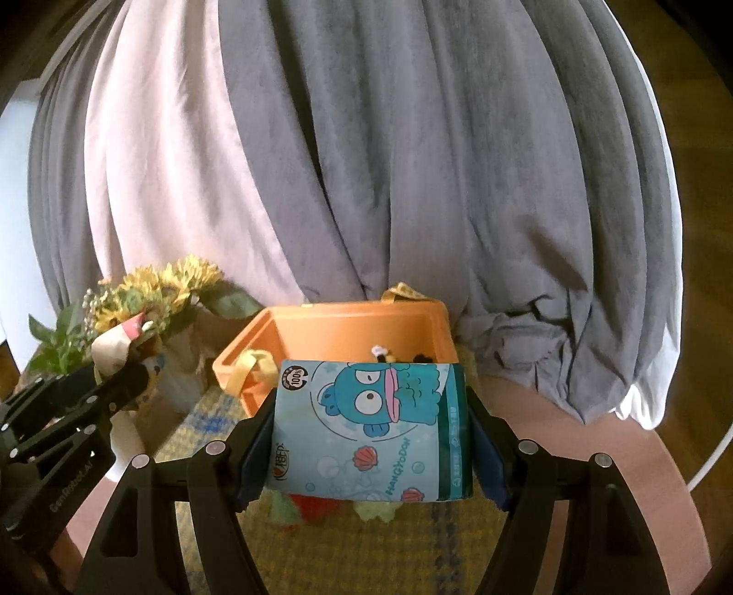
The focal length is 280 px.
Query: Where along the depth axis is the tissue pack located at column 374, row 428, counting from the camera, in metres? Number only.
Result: 0.088
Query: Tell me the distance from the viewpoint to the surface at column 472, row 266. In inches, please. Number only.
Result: 18.4
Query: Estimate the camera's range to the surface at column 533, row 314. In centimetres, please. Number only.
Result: 45.5
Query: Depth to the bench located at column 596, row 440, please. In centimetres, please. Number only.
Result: 29.2
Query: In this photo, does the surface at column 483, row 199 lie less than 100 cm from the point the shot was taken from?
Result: yep
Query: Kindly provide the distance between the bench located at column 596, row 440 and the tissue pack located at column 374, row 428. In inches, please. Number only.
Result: 16.7
